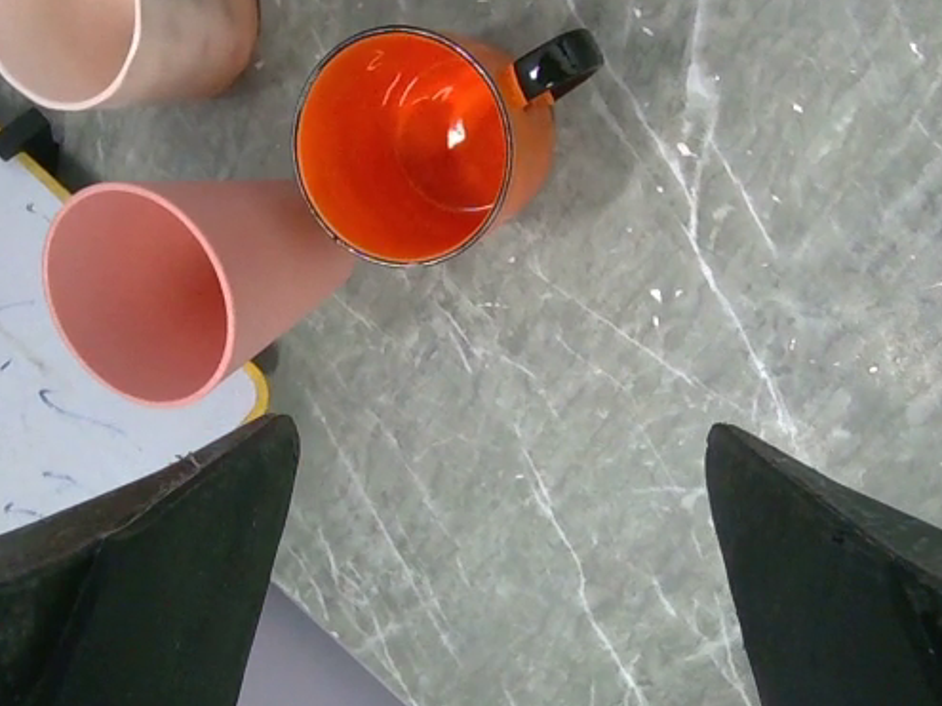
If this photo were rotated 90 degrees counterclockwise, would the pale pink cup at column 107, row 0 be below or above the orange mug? Below.
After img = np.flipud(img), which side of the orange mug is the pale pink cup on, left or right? Left.
